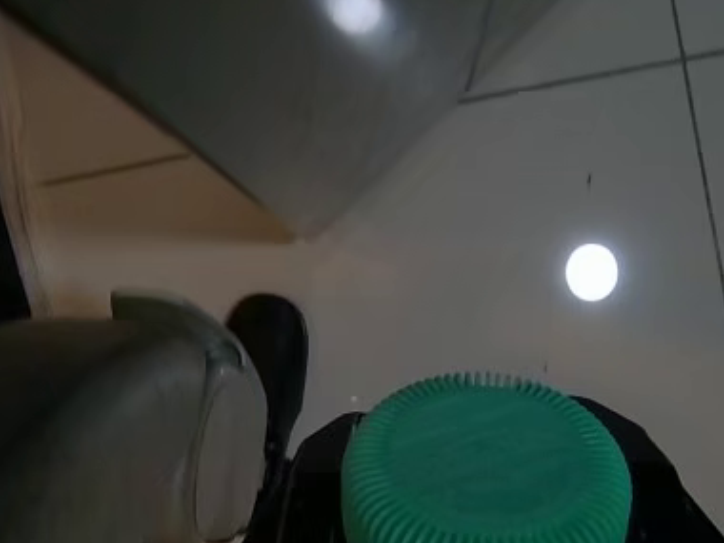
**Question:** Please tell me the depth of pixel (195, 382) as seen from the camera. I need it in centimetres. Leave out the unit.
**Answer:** 28.8

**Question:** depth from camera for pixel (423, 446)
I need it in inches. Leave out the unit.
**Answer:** 2.9

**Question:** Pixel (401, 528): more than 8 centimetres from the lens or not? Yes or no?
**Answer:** no

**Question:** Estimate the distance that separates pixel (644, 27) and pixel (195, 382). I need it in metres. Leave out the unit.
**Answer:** 0.514

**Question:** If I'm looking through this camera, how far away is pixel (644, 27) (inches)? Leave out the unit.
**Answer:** 24.9

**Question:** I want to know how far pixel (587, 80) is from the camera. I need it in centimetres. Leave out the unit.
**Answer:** 63.4

